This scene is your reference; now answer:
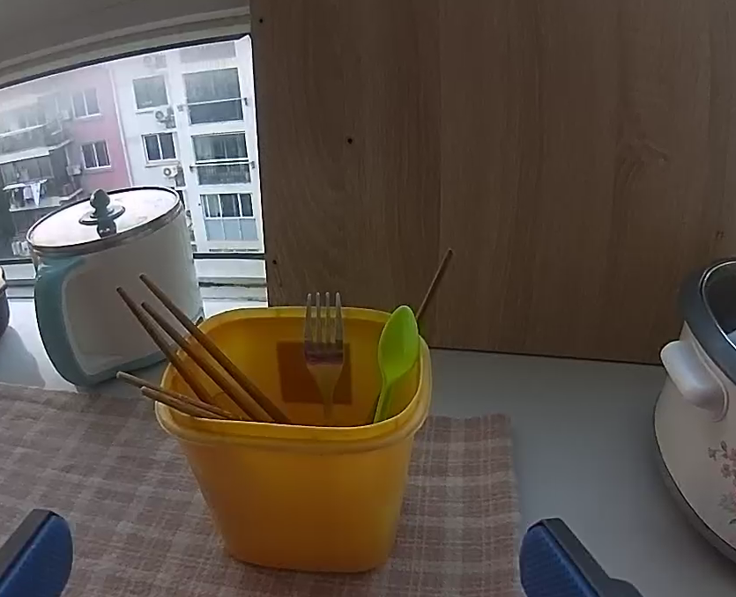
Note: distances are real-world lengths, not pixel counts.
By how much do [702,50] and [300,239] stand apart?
0.456m

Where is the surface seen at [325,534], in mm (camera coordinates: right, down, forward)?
(-22, 138, 296)

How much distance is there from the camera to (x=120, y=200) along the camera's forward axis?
21.85 inches

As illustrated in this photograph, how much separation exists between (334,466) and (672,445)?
0.887 ft

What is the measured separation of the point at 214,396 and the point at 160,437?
0.520 ft

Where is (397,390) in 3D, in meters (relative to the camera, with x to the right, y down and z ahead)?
(0.018, 0.053, 0.310)

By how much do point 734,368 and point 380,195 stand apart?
0.344 meters

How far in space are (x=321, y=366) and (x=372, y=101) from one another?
272mm

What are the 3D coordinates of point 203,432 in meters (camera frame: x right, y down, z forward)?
(-0.081, 0.066, 0.253)

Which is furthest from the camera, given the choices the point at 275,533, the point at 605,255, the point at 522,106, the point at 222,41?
the point at 222,41

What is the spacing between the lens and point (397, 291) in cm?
54.3

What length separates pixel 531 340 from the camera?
0.542 m

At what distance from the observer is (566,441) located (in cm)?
43.7

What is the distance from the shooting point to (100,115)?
2.039 ft

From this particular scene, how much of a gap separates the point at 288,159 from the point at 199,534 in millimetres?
347

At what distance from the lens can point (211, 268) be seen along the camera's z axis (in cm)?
68.9

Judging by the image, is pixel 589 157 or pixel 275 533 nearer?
pixel 275 533

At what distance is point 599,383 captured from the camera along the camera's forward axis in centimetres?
50.7

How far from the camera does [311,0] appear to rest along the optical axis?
0.450 meters

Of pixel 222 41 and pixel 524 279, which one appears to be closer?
pixel 524 279

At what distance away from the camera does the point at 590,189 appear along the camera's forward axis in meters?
0.481

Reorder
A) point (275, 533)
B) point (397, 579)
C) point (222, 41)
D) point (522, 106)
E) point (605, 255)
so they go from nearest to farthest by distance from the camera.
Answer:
point (275, 533), point (397, 579), point (522, 106), point (605, 255), point (222, 41)

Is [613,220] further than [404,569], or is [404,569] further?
[613,220]
